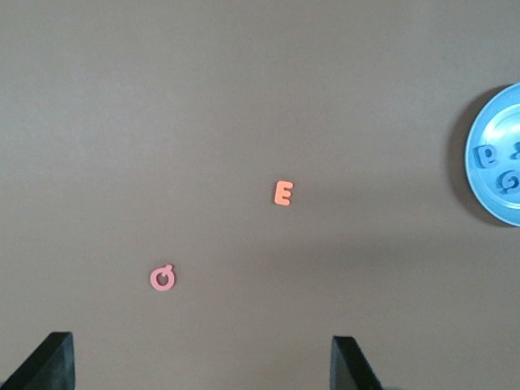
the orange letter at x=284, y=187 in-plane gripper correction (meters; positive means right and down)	(+0.082, -0.030)
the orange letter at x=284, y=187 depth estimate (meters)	0.592
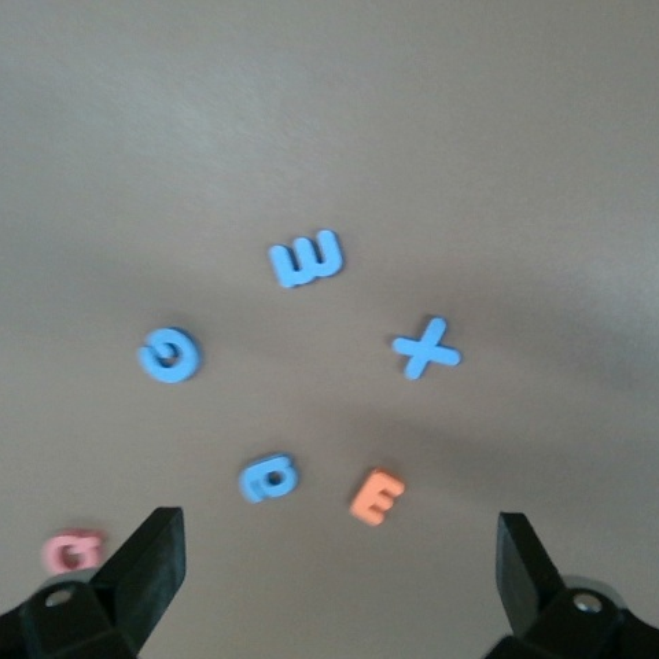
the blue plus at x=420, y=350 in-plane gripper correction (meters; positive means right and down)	(+0.036, -0.041)
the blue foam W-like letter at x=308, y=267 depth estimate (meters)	0.295
